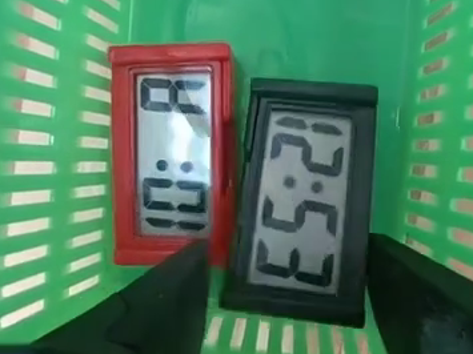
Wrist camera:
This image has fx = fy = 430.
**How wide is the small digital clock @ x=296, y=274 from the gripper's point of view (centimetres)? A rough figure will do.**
3 centimetres

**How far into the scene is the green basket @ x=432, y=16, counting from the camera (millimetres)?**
118 millimetres

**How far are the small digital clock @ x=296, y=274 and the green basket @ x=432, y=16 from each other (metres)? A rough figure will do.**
0.08 metres

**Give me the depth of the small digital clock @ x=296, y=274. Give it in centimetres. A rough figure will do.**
10 centimetres

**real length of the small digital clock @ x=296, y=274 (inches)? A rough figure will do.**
2 inches

